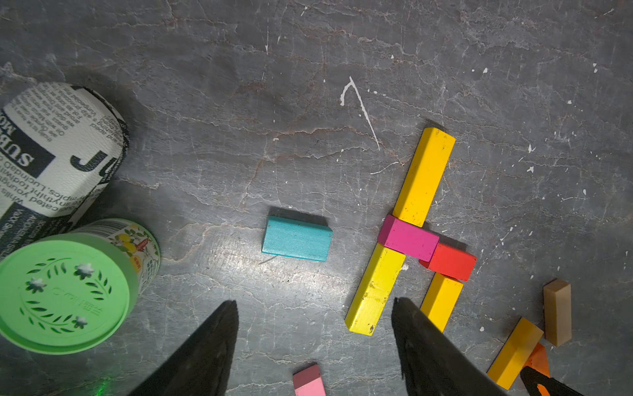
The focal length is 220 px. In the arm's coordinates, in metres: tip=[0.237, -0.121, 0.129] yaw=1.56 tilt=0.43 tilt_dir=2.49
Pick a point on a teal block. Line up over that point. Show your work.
Teal block: at (293, 238)
Going straight down, the gripper lands at: (284, 236)
Error right in the image: about 0.008 m
Error up in the image: about -0.003 m
Image right, in the arm's axes = (cos(yaw), sin(yaw)) = (cos(1.56), sin(1.56)) = (0.011, 1.000)
Image up, in the arm's axes = (-sin(yaw), cos(yaw)) = (-1.000, 0.011)
Move = error right * image right + error up * image up = 0.008 * (0.011, 1.000) + (-0.003) * (-1.000, 0.011) = (0.003, 0.008) m
New position = tip + move = (0.237, -0.121) + (0.003, 0.008) = (0.240, -0.113) m
Distance to move = sqrt(0.003^2 + 0.008^2) = 0.009 m
Already lined up (within 0.02 m)? 0.009 < 0.02, so yes
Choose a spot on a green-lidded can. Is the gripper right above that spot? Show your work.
Green-lidded can: at (73, 281)
Going straight down, the gripper lands at: (284, 236)
Error right in the image: about -0.129 m
Error up in the image: about -0.003 m
Image right, in the arm's axes = (cos(yaw), sin(yaw)) = (cos(1.56), sin(1.56)) = (0.011, 1.000)
Image up, in the arm's axes = (-sin(yaw), cos(yaw)) = (-1.000, 0.011)
Move = error right * image right + error up * image up = -0.129 * (0.011, 1.000) + (-0.003) * (-1.000, 0.011) = (0.002, -0.129) m
New position = tip + move = (0.237, -0.121) + (0.002, -0.129) = (0.239, -0.250) m
Distance to move = sqrt(0.002^2 + (-0.129)^2) = 0.129 m
Lined up (within 0.02 m)? 0.129 >= 0.02, so no
